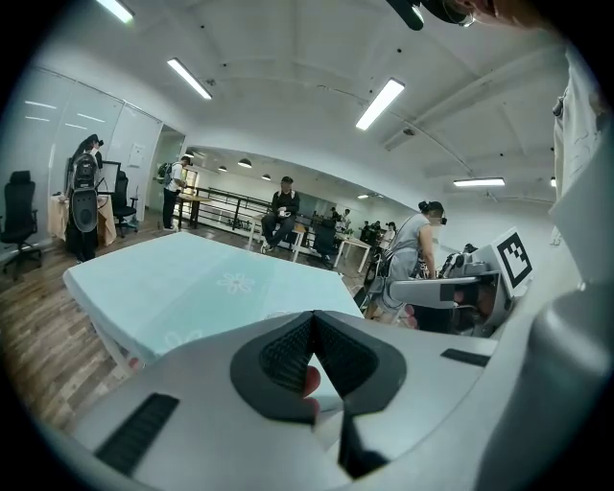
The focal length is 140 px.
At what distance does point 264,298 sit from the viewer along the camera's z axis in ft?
1.746

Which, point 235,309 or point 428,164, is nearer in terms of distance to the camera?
point 235,309

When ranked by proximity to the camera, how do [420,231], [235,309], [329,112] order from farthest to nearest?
[329,112]
[420,231]
[235,309]

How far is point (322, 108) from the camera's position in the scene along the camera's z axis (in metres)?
2.587

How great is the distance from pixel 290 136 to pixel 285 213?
6.537ft

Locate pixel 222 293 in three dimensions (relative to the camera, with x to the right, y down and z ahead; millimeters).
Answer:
(-320, 187, 471)

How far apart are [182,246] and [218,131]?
11.900 ft

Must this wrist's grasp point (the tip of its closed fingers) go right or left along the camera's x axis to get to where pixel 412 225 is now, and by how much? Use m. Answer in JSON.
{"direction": "right", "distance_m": 0.948}

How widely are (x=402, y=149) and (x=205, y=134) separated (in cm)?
489.6

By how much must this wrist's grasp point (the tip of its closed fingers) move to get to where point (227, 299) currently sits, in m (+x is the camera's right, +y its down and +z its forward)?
(-0.296, 0.147, 0.346)

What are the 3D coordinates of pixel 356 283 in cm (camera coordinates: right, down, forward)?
(98.9, 84.3, 289.7)

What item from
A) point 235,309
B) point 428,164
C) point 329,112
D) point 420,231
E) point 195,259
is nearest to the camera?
point 235,309

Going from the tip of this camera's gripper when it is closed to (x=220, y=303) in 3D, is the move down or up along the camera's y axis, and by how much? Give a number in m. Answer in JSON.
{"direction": "down", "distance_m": 0.151}

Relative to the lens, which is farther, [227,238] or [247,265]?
[227,238]

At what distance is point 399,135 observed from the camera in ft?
7.293

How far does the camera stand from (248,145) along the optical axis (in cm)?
279.6

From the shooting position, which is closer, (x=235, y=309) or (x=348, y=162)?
(x=235, y=309)

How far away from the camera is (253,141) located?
278.2 cm

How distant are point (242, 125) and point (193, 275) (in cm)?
375.0

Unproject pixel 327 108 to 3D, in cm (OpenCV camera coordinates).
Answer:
(41.2, -301.6, 253.7)

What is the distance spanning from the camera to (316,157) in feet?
9.922

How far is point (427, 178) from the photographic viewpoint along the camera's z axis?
3.301 metres

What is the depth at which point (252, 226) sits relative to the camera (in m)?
2.415

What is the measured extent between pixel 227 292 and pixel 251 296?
94mm

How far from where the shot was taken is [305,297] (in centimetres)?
61.6

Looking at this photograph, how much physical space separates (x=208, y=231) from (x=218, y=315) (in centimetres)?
329.5

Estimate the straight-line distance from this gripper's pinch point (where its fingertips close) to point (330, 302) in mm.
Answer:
571
